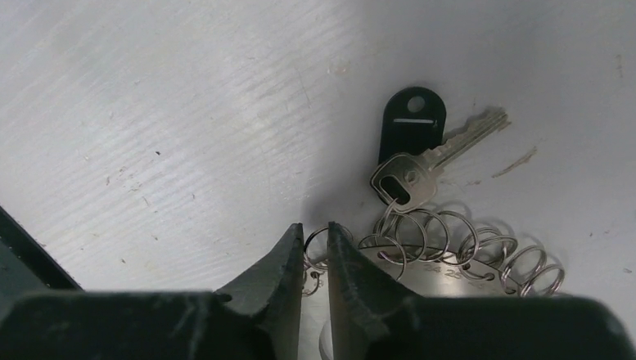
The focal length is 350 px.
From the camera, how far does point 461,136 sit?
0.127 m

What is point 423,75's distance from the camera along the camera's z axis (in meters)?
0.121

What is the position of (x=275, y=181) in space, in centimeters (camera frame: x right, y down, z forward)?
(-1.8, 0.1, 15.0)

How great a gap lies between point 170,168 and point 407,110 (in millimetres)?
103

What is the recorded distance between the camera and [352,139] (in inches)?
5.35

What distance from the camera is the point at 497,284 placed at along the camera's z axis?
15.3cm

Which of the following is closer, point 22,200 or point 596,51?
point 596,51

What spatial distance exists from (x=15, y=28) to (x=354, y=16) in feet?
0.429

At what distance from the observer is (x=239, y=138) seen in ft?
0.470

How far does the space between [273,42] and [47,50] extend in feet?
0.303

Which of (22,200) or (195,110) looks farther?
(22,200)

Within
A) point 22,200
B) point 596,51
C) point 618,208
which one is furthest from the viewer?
point 22,200

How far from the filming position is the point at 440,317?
31 mm

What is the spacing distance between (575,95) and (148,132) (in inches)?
6.30

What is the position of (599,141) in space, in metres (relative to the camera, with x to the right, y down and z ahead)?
(0.098, -0.013, 0.122)

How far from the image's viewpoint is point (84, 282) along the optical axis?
0.200m

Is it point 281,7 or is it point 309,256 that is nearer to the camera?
point 281,7

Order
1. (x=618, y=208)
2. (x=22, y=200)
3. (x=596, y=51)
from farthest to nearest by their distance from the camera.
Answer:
1. (x=22, y=200)
2. (x=618, y=208)
3. (x=596, y=51)

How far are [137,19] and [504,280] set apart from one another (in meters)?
0.180

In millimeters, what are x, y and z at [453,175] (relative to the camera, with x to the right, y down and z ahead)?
(52, -2, 136)

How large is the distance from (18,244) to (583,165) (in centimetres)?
28.2

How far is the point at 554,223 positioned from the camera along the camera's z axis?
138mm

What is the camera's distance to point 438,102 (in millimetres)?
123
